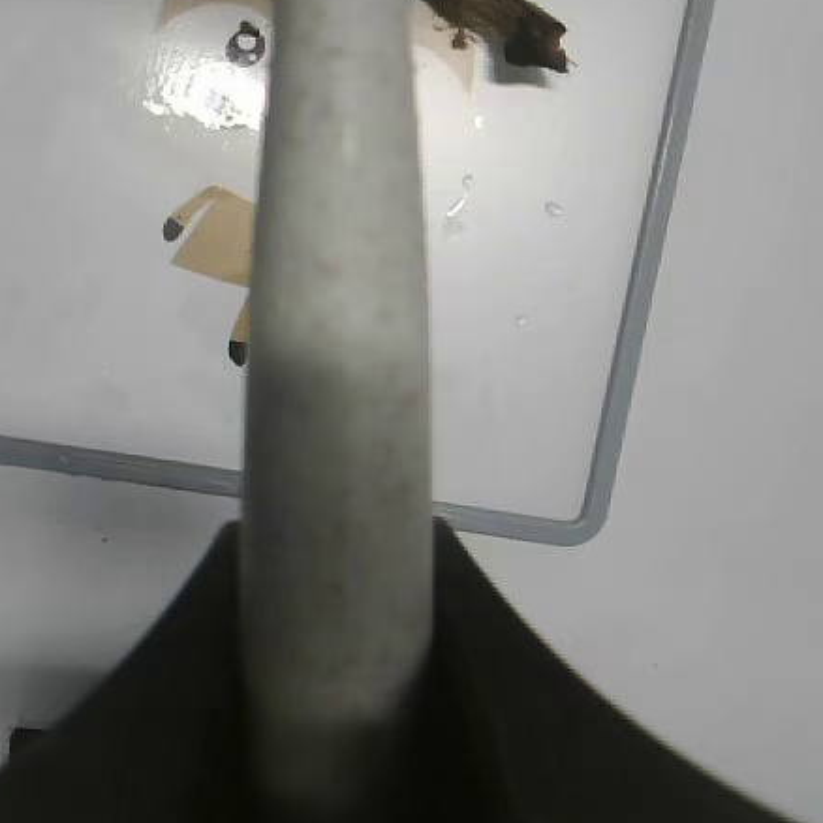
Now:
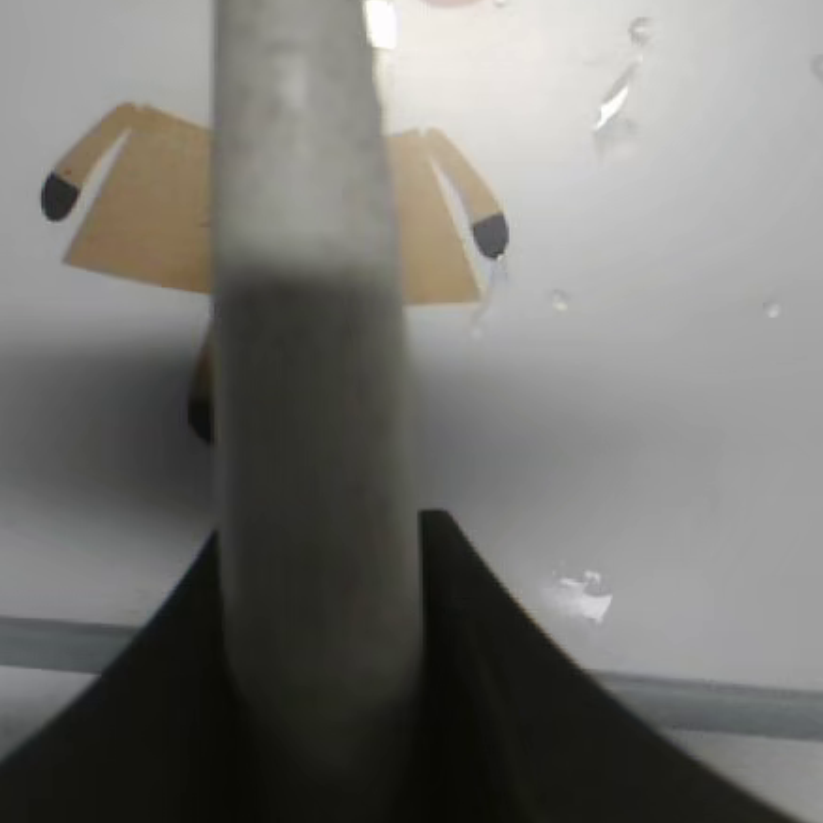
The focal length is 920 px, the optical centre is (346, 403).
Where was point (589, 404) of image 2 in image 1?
[433, 360]
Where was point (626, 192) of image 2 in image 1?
[457, 257]
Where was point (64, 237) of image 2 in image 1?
[173, 250]
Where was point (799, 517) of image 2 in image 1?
[530, 425]
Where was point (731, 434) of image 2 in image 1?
[500, 381]
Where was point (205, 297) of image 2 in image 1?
[245, 289]
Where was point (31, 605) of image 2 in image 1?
[127, 449]
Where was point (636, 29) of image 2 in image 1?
[465, 180]
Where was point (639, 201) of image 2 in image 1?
[462, 262]
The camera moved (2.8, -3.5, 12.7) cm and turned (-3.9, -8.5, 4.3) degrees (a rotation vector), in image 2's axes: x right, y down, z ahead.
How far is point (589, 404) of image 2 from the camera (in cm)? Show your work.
Match in image 1: (433, 360)
Lens distortion: small
Corrected for the turn = (433, 360) rotated by (3.9, 8.5, -4.3) degrees = (569, 283)
Parallax in y = 283 - 404 = -121 px
Pixels from centre = 283 - 403 = -120 px
Depth = (focal length * move down - pixels from centre * move ahead) / parallax = (920 * (-3.5) - (-120) * 12.7) / (-121) = (-3220 - (-1524)) / (-121) = -1696 / (-121) = 14.0 cm
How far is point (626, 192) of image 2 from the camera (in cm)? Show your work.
Match in image 1: (457, 257)
Lens distortion: small
Corrected for the turn = (457, 257) rotated by (3.9, 8.5, -4.3) degrees = (587, 173)
Parallax in x = 587 - 626 = -39 px
Pixels from centre = 587 - 346 = 241 px
Depth = (focal length * move right - pixels from centre * move ahead) / parallax = (920 * 2.8 - 241 * 12.7) / (-39) = (2576 - 3060.7) / (-39) = -484.7 / (-39) = 12.4 cm
